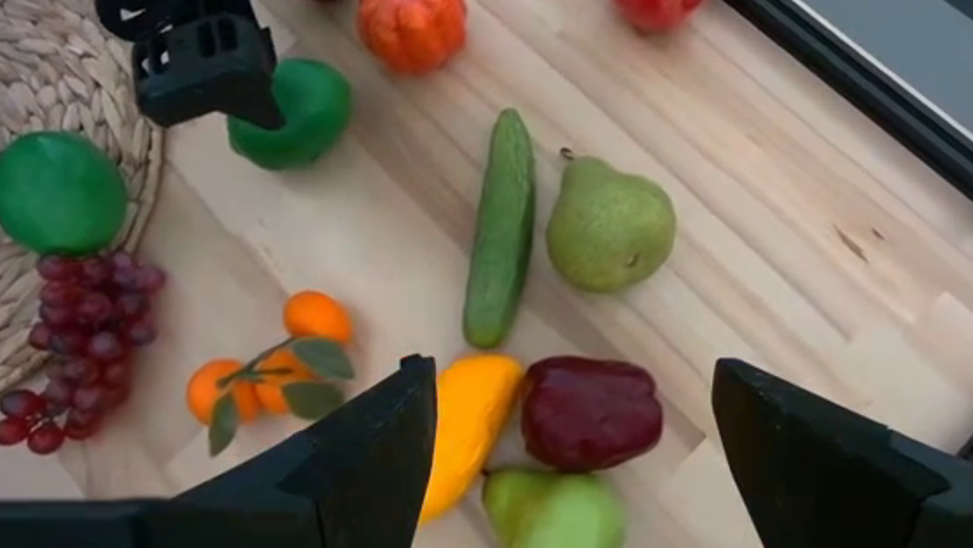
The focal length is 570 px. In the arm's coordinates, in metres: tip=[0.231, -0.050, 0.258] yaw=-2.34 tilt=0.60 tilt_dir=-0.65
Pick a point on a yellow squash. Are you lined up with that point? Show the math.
Yellow squash: at (464, 422)
Going straight down, the gripper lands at: (579, 405)
Error right in the picture: about -0.067 m
Error up in the picture: about -0.010 m
Picture right, in the arm's axes = (cos(yaw), sin(yaw)) = (cos(-2.34), sin(-2.34)) = (-0.696, -0.718)
Picture up, in the arm's axes = (-sin(yaw), cos(yaw)) = (0.718, -0.696)
Move = error right * picture right + error up * picture up = -0.067 * (-0.696, -0.718) + (-0.010) * (0.718, -0.696) = (0.039, 0.055) m
New position = tip + move = (0.231, -0.050) + (0.039, 0.055) = (0.270, 0.005) m
Length of the move = sqrt(0.039^2 + 0.055^2) = 0.067 m
Lined up (within 0.02 m)? 0.067 >= 0.02, so no
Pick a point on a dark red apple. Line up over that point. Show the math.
Dark red apple: at (590, 408)
Going straight down, the gripper lands at: (579, 405)
Error right in the picture: about 0.006 m
Error up in the picture: about -0.002 m
Picture right, in the arm's axes = (cos(yaw), sin(yaw)) = (cos(-2.34), sin(-2.34)) = (-0.696, -0.718)
Picture up, in the arm's axes = (-sin(yaw), cos(yaw)) = (0.718, -0.696)
Move = error right * picture right + error up * picture up = 0.006 * (-0.696, -0.718) + (-0.002) * (0.718, -0.696) = (-0.006, -0.003) m
New position = tip + move = (0.231, -0.050) + (-0.006, -0.003) = (0.225, -0.053) m
Length of the move = sqrt((-0.006)^2 + (-0.003)^2) = 0.007 m
Already lined up (within 0.02 m)? 0.007 < 0.02, so yes
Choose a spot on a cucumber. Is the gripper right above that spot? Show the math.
Cucumber: at (497, 226)
Going straight down, the gripper lands at: (579, 405)
Error right in the picture: about -0.050 m
Error up in the picture: about 0.113 m
Picture right, in the arm's axes = (cos(yaw), sin(yaw)) = (cos(-2.34), sin(-2.34)) = (-0.696, -0.718)
Picture up, in the arm's axes = (-sin(yaw), cos(yaw)) = (0.718, -0.696)
Move = error right * picture right + error up * picture up = -0.050 * (-0.696, -0.718) + 0.113 * (0.718, -0.696) = (0.116, -0.043) m
New position = tip + move = (0.231, -0.050) + (0.116, -0.043) = (0.347, -0.093) m
Length of the move = sqrt(0.116^2 + (-0.043)^2) = 0.124 m
Lined up (within 0.02 m)? 0.124 >= 0.02, so no
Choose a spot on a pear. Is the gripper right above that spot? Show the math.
Pear: at (608, 226)
Going straight down, the gripper lands at: (579, 405)
Error right in the picture: about 0.019 m
Error up in the picture: about 0.100 m
Picture right, in the arm's axes = (cos(yaw), sin(yaw)) = (cos(-2.34), sin(-2.34)) = (-0.696, -0.718)
Picture up, in the arm's axes = (-sin(yaw), cos(yaw)) = (0.718, -0.696)
Move = error right * picture right + error up * picture up = 0.019 * (-0.696, -0.718) + 0.100 * (0.718, -0.696) = (0.059, -0.083) m
New position = tip + move = (0.231, -0.050) + (0.059, -0.083) = (0.290, -0.133) m
Length of the move = sqrt(0.059^2 + (-0.083)^2) = 0.102 m
Lined up (within 0.02 m)? 0.102 >= 0.02, so no
